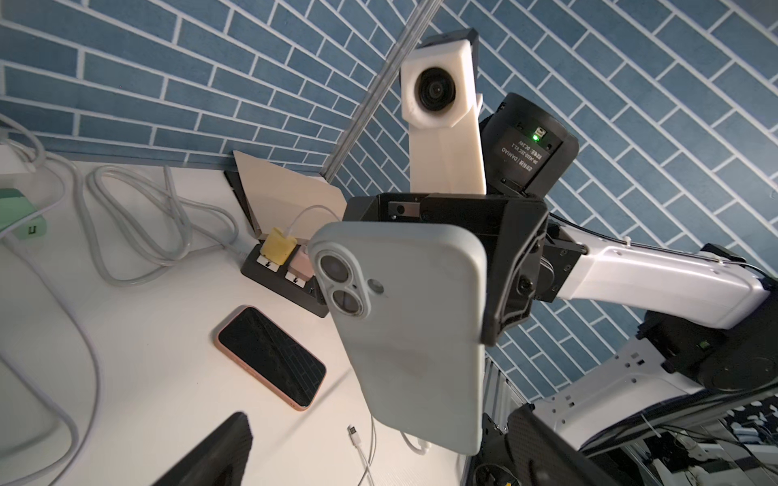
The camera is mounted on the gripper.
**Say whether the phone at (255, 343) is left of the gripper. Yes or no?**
Yes.

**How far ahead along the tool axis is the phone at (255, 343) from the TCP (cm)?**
21.7 centimetres.

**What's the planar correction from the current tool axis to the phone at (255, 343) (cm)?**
Left by 16.7 centimetres, down by 16.9 centimetres.

